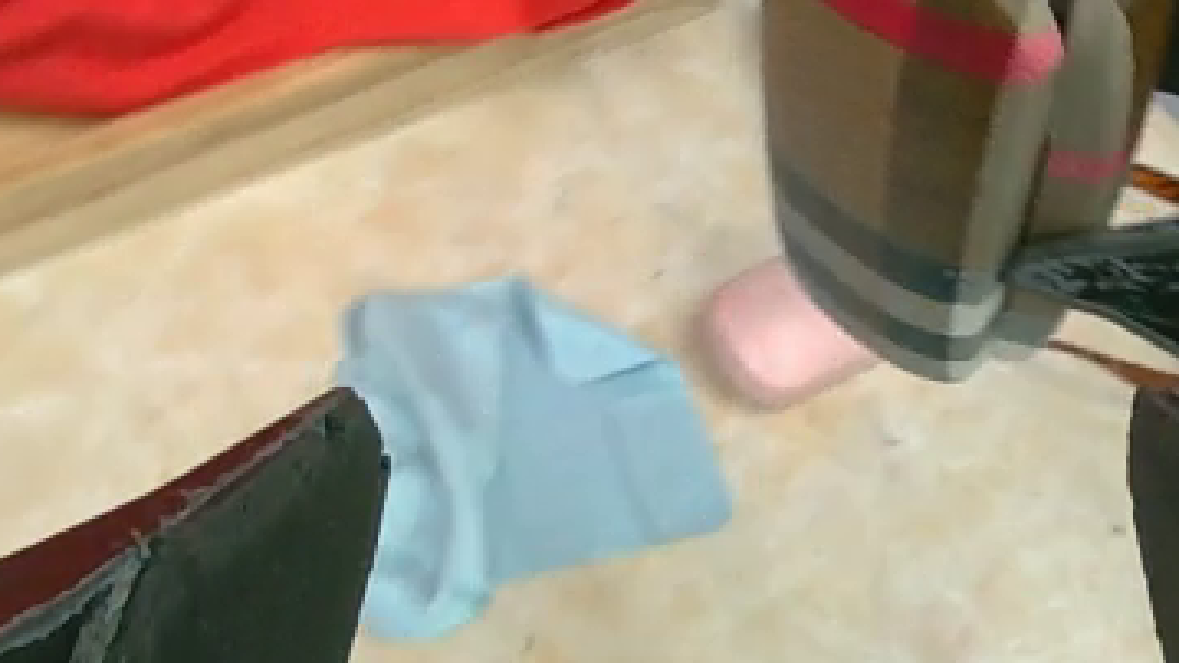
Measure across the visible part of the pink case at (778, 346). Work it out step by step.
Actual span: about 6.3 cm
Opposite edges: (722, 288), (821, 389)
Apparent span = sqrt((821 - 722)^2 + (389 - 288)^2) = 141 px
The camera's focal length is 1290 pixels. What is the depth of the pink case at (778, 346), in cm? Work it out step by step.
Distance = focal length * actual span / apparent span = 1290 * 6.3 / 141 = 57.6 cm
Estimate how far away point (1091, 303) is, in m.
0.275
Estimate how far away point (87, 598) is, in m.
0.087
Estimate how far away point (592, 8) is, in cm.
58.8
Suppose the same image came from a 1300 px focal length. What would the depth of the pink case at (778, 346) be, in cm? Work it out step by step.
Distance = focal length * actual span / apparent span = 1300 * 6.3 / 141 = 58.1 cm
